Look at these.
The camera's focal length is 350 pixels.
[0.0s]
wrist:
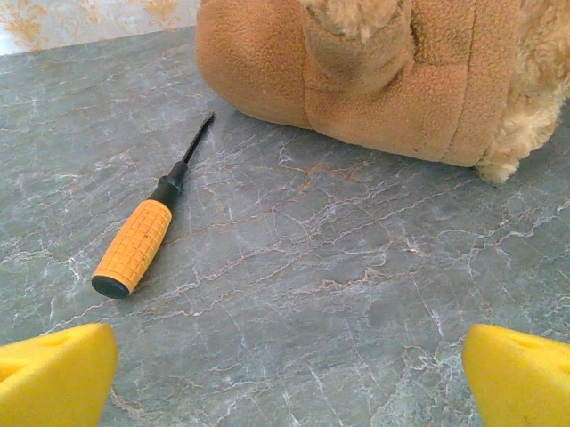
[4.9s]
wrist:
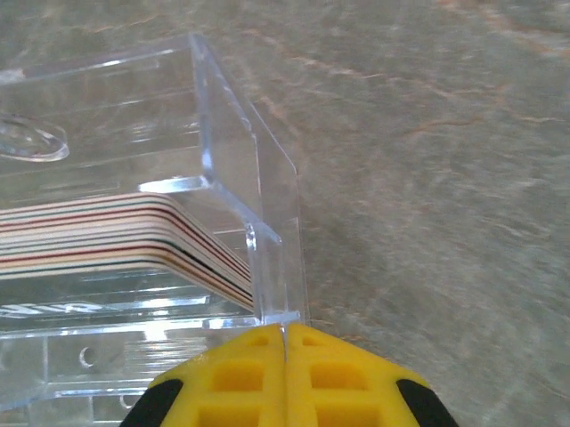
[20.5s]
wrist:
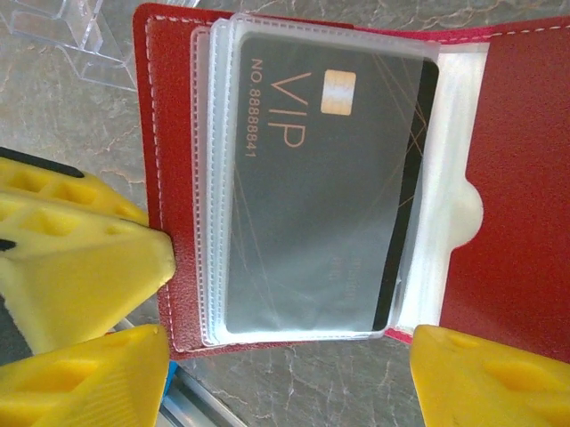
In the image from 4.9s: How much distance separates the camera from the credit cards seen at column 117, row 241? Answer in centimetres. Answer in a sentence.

I'd say 5.6 cm.

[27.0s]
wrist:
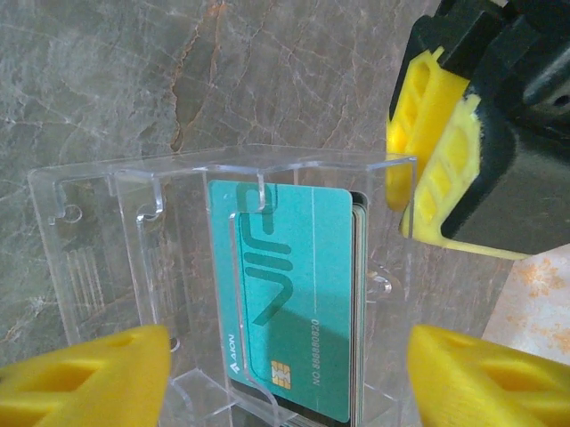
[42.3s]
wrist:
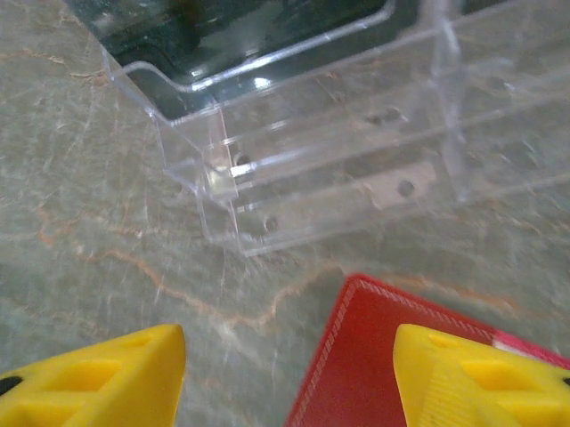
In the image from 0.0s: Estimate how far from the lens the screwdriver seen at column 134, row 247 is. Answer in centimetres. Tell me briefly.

Estimated at 17.7 cm.

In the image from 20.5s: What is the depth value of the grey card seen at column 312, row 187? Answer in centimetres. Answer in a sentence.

It's 9.5 cm away.

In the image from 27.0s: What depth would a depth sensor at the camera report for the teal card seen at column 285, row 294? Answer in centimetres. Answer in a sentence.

It's roughly 11.3 cm from the lens.

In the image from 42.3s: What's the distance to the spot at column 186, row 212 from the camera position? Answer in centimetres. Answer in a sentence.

It's 17.7 cm away.

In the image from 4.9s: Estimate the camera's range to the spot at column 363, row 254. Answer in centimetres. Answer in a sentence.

The spot at column 363, row 254 sits about 13.9 cm away.

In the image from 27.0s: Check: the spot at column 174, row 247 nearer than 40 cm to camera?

yes

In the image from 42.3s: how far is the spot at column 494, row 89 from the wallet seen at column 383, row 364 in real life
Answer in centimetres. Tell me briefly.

Straight line: 11.9 cm.

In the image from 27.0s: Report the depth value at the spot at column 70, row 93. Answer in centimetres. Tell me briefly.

Roughly 13.4 cm from the viewpoint.

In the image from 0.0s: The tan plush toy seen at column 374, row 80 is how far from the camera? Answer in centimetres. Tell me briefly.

Close to 16.7 cm.

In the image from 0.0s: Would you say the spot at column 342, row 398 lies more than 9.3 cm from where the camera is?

yes

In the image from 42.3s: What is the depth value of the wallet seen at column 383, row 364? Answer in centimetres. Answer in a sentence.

I'd say 12.5 cm.

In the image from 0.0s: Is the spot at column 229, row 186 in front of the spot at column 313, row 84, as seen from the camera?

no

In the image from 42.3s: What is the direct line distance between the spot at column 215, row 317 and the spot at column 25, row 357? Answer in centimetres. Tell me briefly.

About 12.2 cm.

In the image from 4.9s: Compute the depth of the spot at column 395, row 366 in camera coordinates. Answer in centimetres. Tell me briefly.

Around 6.8 cm.

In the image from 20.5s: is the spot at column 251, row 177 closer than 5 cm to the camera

no

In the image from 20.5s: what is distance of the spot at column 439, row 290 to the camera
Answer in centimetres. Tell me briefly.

About 11.0 cm.

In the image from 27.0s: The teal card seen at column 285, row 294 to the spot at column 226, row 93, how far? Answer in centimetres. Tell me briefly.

Somewhere around 11.0 cm.

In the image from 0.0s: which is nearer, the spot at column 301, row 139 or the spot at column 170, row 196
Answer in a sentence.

I'd say the spot at column 170, row 196.

